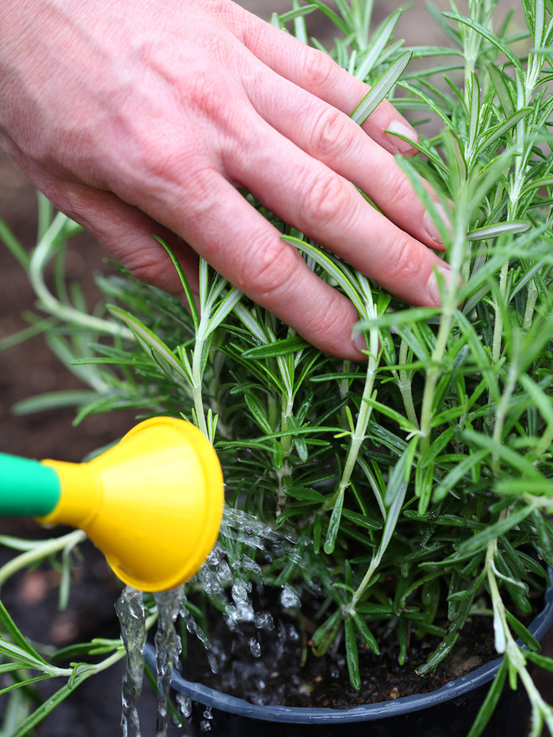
Operator: How far is the yellow funnel-shaped nozzle from me, looking through this camera? Tell me briefly.
Robot: Depth: 30.1 cm.
Operator: Depth estimate for the green leaf located at (182, 281), please. Tell me briefly.
Robot: About 34.6 cm from the camera.
Operator: What depth does the camera see the spot at pixel (363, 64) at? Tell me briefly.
Robot: Its depth is about 38.1 cm.
Operator: Guess how far the spot at pixel (316, 219) is from the lens. Tell me briefly.
Robot: Around 33.9 cm.
Operator: Depth estimate for the spot at pixel (280, 88), please. Tell me briefly.
Robot: 35.5 cm from the camera.
Operator: Depth estimate for the spot at pixel (39, 112), please. Tell me briefly.
Robot: Approximately 35.3 cm.
